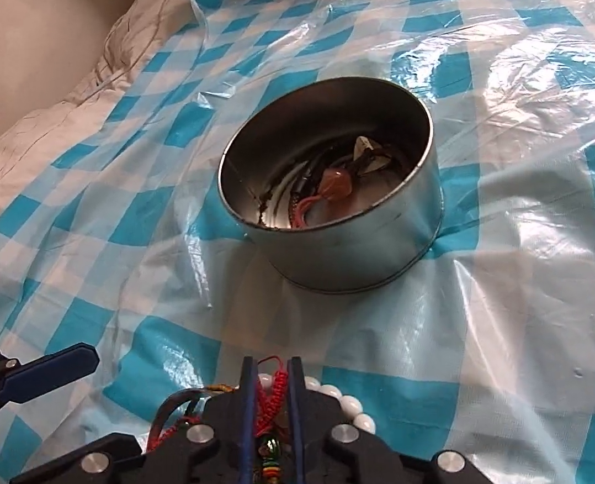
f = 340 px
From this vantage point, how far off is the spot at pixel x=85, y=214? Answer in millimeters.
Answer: Looks like 278 mm.
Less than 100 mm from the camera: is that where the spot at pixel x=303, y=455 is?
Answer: yes
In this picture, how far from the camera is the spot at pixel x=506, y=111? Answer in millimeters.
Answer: About 150 mm.
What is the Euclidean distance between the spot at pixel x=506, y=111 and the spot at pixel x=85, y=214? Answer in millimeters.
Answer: I get 341 mm.
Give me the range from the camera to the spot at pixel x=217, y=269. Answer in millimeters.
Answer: Close to 182 mm.
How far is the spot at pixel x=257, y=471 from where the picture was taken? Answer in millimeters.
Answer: That's 95 mm.
